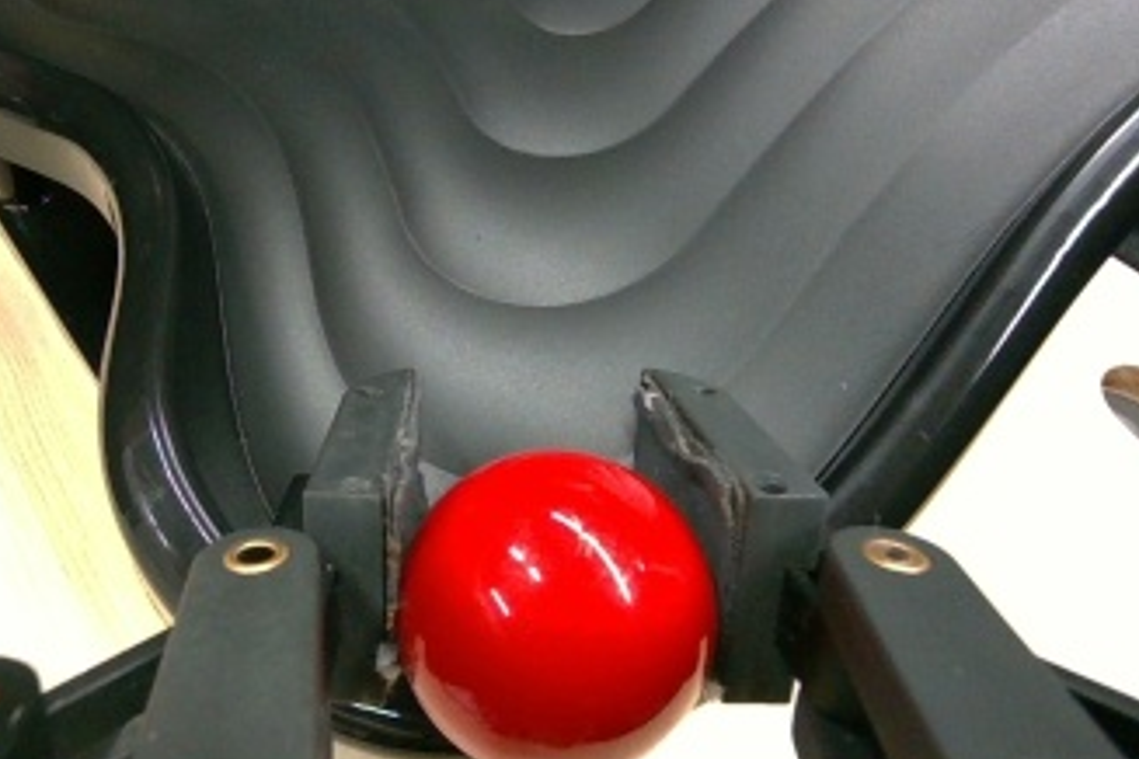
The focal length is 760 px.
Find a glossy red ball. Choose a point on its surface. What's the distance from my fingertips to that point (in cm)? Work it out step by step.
Where the fingertips would meet: pixel (521, 433), depth ≈ 11.2 cm
Glossy red ball: pixel (555, 614), depth ≈ 6.9 cm
Ahead = object depth - fingertip depth = 6.9 - 11.2 = -4.3 cm
Right of the fingertips ≈ 0.0 cm
Down from the fingertips ≈ 1.4 cm
Total distance = sqrt(ahead^2 + right^2 + down^2) = sqrt((-4.3)^2 + 0.0^2 + 1.4^2) = 4.5 cm
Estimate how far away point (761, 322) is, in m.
0.133
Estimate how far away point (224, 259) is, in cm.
15.3
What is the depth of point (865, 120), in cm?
14.7
